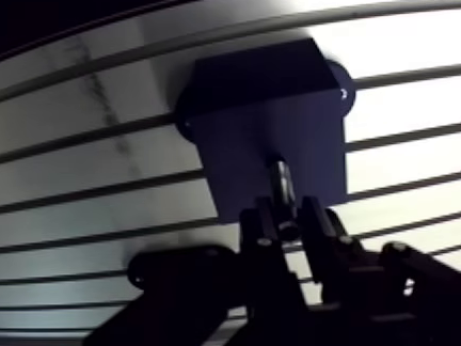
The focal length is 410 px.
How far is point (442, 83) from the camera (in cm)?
25.1
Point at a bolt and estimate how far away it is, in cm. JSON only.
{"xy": [280, 179], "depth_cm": 18.9}
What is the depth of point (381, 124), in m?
0.273
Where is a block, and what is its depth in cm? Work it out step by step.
Pixel: (271, 118)
Edge pixels: (193, 143), (345, 117)
Size in pixels = sqrt((345 - 193)^2 + (143 - 117)^2) = 154 px
Physical size ≈ 7.5 cm
Depth = focal length * physical size / size in pixels = 410 * 7.5 / 154 = 20.0 cm
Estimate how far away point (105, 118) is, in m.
0.273
